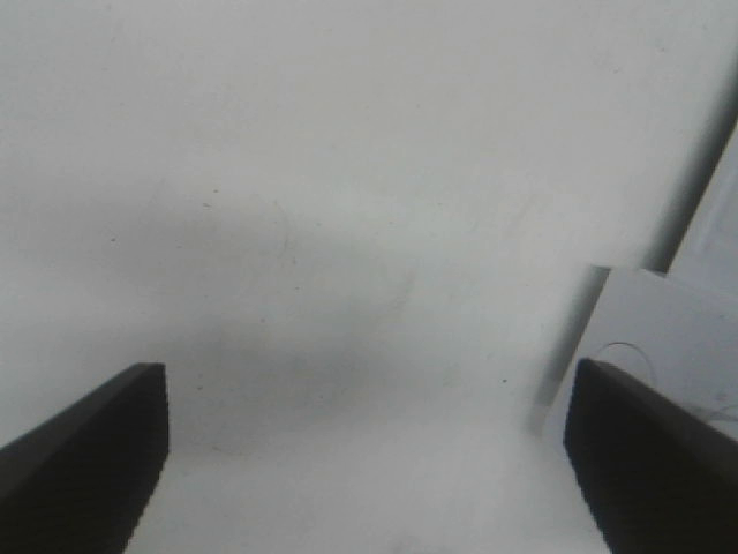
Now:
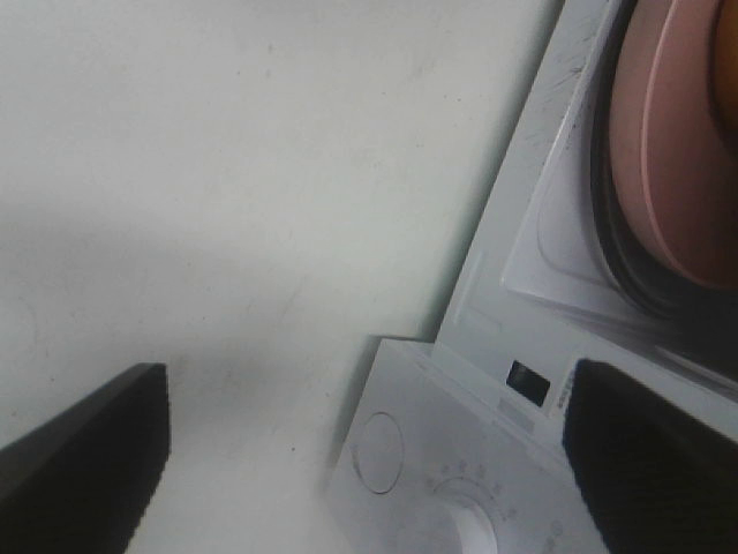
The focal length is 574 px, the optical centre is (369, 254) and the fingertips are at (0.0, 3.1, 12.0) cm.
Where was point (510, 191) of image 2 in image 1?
out of view
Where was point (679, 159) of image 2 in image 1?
out of view
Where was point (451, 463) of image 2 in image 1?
[729, 391]
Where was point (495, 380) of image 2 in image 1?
out of view
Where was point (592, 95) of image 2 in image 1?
out of view
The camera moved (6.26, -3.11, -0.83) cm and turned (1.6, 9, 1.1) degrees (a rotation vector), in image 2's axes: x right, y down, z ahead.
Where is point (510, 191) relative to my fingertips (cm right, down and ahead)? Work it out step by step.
Same point in image 1: out of view, so can't triangulate
Depth by eye ≈ 28.1 cm
Right of the camera = (x - centre x) × depth / focal length = (510 - 369) × 28.1 / 574 = 6.9 cm
Down from the camera = (y - centre y) × depth / focal length = (191 - 254) × 28.1 / 574 = -3.1 cm
From the fingertips = (right, down, depth) - fingertips = (6.9, -3.1, 28.1) - (0.0, 3.1, 12.0) = (6.9, -6.2, 16.1) cm
Would the fingertips close on that exact spot? no
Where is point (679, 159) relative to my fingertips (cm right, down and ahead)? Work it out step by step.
Same point in image 1: out of view, so can't triangulate
Depth by eye ≈ 30.2 cm
Right of the camera ≈ 16.1 cm
Down from the camera ≈ -4.9 cm
From the fingertips = (right, down, depth) - fingertips = (16.1, -4.9, 30.2) - (0.0, 3.1, 12.0) = (16.1, -8.0, 18.2) cm
Would the fingertips close on that exact spot? no
